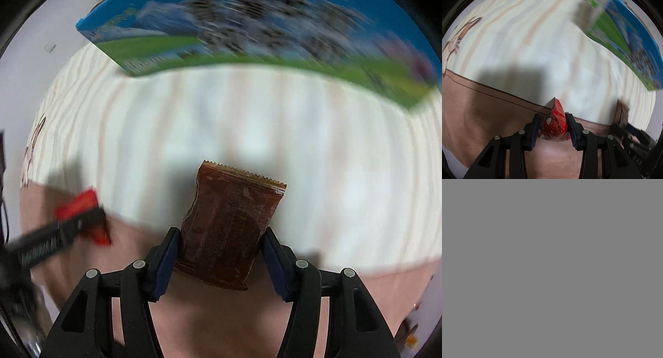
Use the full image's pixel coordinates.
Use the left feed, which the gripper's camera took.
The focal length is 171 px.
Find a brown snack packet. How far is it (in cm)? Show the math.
Location: (231, 220)
Edges: (186, 215), (260, 237)
Apparent span = √((260 − 186)² + (237 − 215)²) = 77 px
True span ≈ 4.6 cm
Depth = focal length × true span / apparent span = 171 × 4.6 / 77 = 10.2 cm
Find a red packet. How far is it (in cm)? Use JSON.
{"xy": [85, 201], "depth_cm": 12.9}
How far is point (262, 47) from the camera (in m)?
0.10
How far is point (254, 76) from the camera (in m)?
0.11
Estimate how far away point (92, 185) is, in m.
0.13
